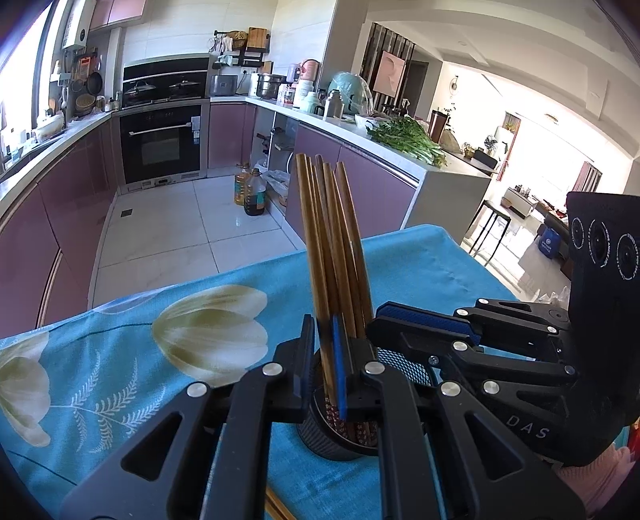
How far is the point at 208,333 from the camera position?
0.227 meters

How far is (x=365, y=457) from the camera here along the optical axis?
0.543 ft

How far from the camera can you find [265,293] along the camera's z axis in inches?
11.12

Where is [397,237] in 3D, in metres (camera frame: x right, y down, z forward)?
(0.135, -0.038, 0.433)

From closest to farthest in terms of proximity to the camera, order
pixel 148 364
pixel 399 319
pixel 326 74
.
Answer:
pixel 399 319 < pixel 148 364 < pixel 326 74

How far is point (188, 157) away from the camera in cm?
186.5

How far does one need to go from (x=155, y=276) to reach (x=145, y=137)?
131.3cm

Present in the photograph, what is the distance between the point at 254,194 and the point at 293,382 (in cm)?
176.3

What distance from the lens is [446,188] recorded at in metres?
0.746

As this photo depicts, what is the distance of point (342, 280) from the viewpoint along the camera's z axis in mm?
138

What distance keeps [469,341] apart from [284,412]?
3.57 inches

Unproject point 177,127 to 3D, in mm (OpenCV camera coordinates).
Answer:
(-1244, -1121, 1620)

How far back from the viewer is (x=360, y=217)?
3.086 ft

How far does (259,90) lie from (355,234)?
83.32 inches

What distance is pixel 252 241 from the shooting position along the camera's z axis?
1.540 metres

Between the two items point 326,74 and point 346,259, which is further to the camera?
point 326,74

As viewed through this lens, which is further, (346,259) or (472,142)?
(472,142)

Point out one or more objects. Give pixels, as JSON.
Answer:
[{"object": "mesh holder", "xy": [340, 444]}]
